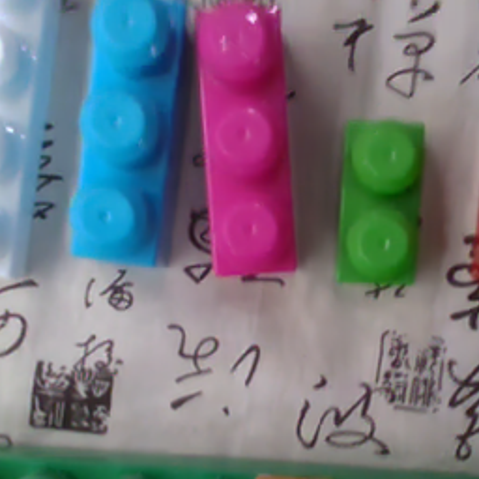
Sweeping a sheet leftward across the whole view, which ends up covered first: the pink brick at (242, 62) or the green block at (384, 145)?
the green block
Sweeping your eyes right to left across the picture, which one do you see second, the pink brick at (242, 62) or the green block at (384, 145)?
the pink brick
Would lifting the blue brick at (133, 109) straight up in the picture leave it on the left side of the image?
yes
